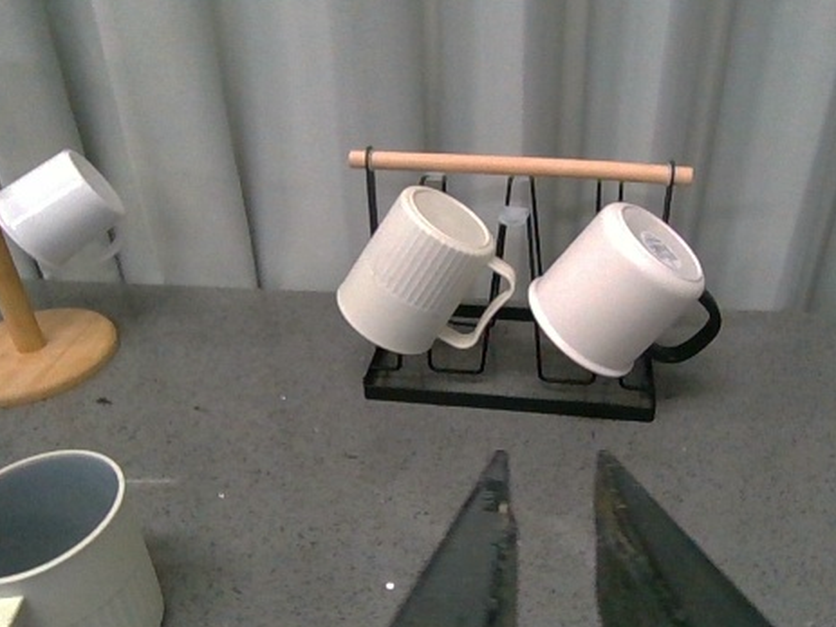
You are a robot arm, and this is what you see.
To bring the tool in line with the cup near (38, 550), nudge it left.
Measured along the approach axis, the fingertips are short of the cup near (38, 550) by 0.18 m.
